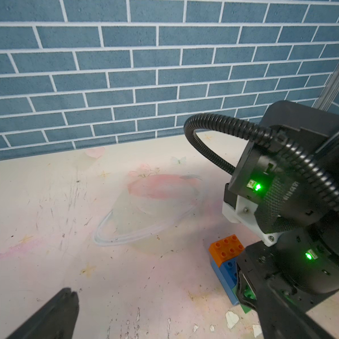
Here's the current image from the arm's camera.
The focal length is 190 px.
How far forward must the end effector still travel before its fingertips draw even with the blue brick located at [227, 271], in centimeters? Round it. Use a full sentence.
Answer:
Only counting the approach direction, the blue brick located at [227, 271] is forward of the fingertip plane by 12 cm.
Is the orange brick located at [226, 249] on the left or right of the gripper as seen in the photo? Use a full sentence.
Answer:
To bring the tool in line with the orange brick located at [226, 249], nudge it right.
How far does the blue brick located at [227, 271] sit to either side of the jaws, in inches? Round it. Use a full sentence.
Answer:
To be in line with the blue brick located at [227, 271], the fingertips should slide 3 in to the right.
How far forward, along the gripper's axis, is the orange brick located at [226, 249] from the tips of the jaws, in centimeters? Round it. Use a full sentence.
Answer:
Looking down the gripper's axis, the fingertips are behind the orange brick located at [226, 249] by 15 cm.
